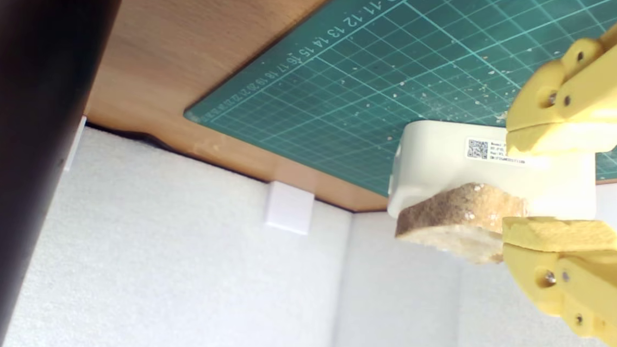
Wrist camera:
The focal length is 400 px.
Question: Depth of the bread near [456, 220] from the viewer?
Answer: 11.0 inches.

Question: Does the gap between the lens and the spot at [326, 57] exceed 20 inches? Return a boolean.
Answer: False

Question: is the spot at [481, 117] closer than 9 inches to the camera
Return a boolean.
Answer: False

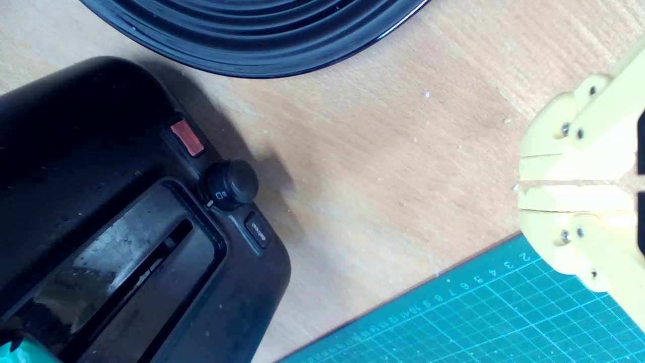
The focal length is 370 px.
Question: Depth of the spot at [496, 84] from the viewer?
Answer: 9.4 inches.

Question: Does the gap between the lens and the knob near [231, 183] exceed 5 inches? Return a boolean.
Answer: True

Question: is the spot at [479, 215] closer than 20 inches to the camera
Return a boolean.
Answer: True

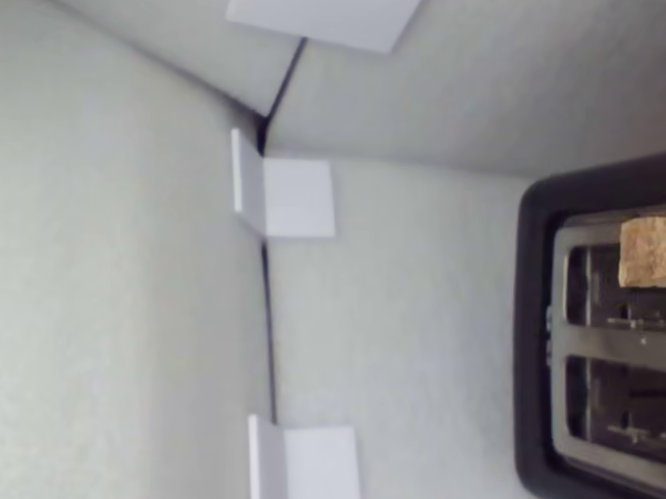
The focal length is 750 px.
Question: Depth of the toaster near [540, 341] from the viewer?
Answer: 21.6 inches.

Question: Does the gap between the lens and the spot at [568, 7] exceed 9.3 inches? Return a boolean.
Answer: True

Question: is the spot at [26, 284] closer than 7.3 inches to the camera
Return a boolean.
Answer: False

